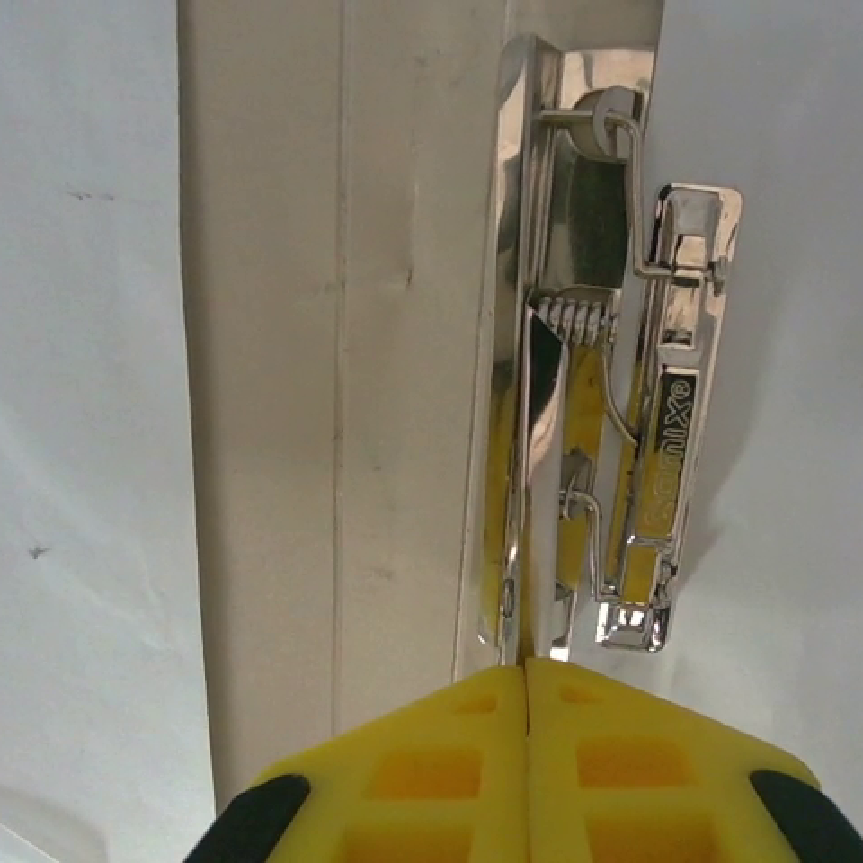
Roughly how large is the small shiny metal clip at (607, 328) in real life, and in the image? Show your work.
Physical span ≈ 7.4 cm
Edges: (586, 597), (629, 48)
Span in the image = sqrt((629 - 586)^2 + (597 - 48)^2) = 551 px
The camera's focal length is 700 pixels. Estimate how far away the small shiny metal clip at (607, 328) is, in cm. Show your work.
Distance from the camera = focal length * physical span / span in the image = 700 * 7.4 / 551 = 9.4 cm
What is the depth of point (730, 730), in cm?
7.1
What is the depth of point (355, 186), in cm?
9.0
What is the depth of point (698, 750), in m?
0.068
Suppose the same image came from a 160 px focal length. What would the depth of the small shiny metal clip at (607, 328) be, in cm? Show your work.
Distance from the camera = focal length * physical span / span in the image = 160 * 7.4 / 551 = 2.1 cm
